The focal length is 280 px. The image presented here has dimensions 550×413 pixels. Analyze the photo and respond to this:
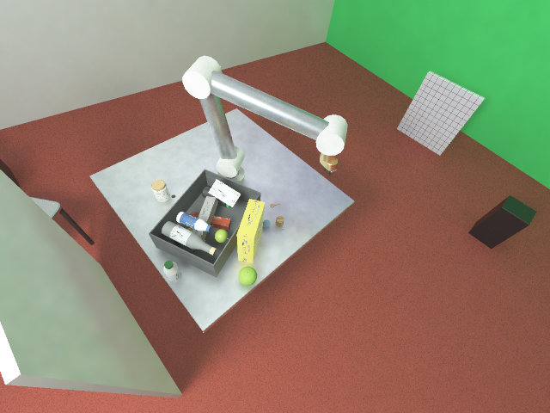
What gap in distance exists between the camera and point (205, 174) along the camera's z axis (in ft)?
4.39

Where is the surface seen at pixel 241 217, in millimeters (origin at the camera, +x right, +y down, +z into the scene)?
(-162, 51, 1316)

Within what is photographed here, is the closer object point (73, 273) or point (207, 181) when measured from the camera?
point (73, 273)

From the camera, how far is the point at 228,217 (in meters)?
1.31

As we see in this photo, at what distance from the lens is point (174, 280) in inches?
42.92

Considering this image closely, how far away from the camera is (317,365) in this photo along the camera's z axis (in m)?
1.64

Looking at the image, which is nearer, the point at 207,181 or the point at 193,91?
the point at 193,91

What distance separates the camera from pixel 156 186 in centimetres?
125.8

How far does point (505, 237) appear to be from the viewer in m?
2.09

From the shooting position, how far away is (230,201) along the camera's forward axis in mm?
1212

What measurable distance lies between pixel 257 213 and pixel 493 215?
1985mm

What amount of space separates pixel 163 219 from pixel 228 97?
0.56 m

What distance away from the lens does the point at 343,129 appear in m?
1.04

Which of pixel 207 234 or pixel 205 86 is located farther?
pixel 207 234

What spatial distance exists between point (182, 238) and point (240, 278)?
27.7 cm

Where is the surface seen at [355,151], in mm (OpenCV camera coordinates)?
(808, -558, 2773)

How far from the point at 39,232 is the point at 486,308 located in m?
2.61

